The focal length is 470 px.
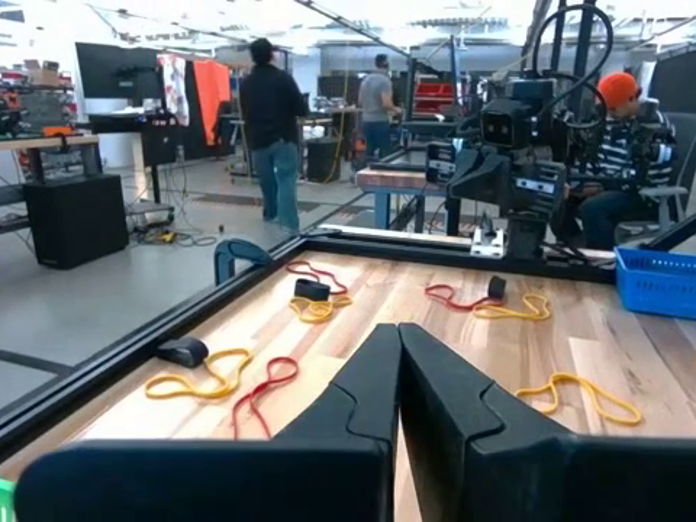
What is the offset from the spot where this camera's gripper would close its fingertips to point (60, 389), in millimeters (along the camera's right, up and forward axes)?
(-251, -86, 282)

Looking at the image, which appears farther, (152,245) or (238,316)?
(152,245)

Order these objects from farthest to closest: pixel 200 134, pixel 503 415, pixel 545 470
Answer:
pixel 200 134 → pixel 503 415 → pixel 545 470

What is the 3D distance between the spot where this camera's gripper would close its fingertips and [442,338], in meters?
0.428

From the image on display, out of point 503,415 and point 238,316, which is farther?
point 238,316

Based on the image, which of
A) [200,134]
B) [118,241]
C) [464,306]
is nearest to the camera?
[464,306]

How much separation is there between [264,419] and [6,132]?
3.323 meters

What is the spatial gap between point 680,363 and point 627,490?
1.802ft

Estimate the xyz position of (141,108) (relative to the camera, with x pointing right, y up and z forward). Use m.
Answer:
(-1.787, 1.324, 4.097)

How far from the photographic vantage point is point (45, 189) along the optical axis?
10.182 feet

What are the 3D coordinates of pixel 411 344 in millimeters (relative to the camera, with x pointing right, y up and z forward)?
(12, -16, 92)

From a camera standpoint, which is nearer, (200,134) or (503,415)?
(503,415)

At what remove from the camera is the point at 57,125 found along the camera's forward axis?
3110 mm

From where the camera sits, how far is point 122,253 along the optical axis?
3601 mm

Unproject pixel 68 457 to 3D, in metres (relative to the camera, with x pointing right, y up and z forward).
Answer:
(-0.021, -0.015, 0.035)

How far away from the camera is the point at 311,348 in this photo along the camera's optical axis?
497mm

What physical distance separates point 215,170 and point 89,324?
11.417 feet

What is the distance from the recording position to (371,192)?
1.855 m

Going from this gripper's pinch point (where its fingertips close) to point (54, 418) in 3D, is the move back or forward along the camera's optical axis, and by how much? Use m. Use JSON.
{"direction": "forward", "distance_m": 0.266}

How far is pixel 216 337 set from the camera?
51.9 cm

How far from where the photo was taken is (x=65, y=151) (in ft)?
10.927

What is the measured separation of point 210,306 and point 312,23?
15.101ft

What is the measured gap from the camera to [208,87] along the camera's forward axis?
4523 mm

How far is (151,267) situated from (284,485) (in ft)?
11.626

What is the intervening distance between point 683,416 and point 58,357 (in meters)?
2.399

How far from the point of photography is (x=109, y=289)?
2925 mm

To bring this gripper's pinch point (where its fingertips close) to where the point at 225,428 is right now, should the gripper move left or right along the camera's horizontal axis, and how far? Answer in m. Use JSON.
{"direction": "left", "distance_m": 0.109}
